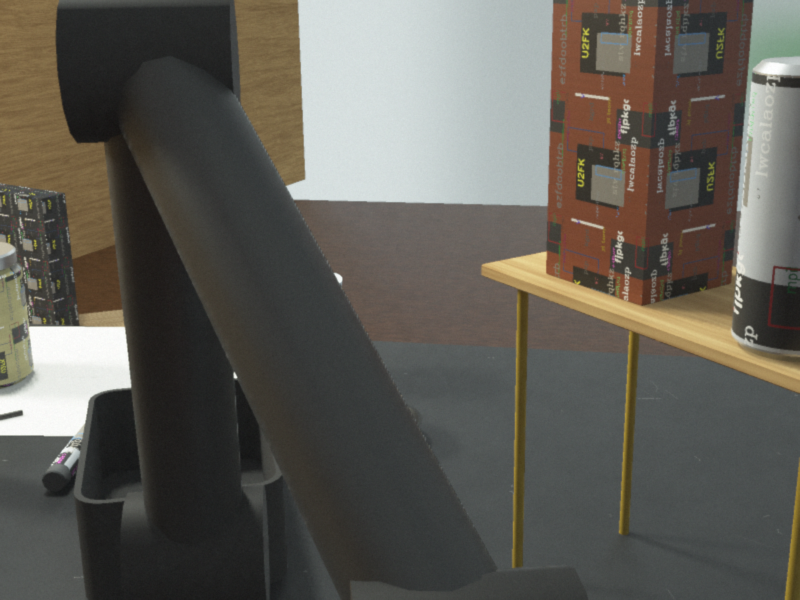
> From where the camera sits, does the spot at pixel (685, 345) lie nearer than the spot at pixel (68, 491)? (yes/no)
yes
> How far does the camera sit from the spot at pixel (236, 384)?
86.2 cm.
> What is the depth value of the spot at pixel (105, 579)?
68.3 cm or so.
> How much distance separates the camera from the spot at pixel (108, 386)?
It's 104.5 cm away.
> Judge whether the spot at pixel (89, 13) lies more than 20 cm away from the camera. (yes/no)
yes
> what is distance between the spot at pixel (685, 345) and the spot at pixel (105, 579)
The distance is about 39.0 cm.
